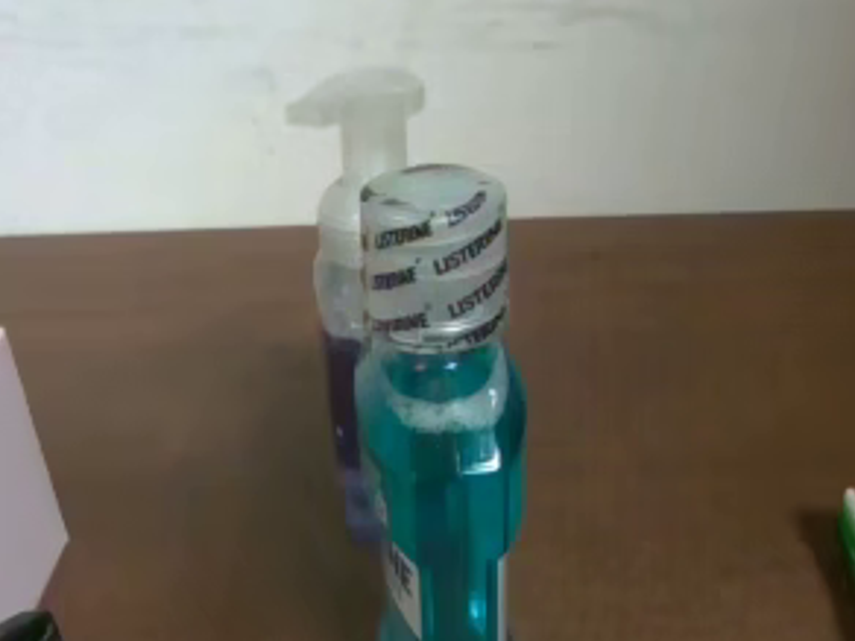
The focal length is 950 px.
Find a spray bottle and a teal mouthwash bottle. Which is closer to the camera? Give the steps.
Spray bottle: at (367, 100), depth ≈ 58.6 cm
Teal mouthwash bottle: at (437, 379), depth ≈ 20.4 cm
Depths: 20.4 < 58.6
Closer: teal mouthwash bottle
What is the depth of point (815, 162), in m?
0.65
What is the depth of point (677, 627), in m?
0.32
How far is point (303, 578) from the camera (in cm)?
34.4
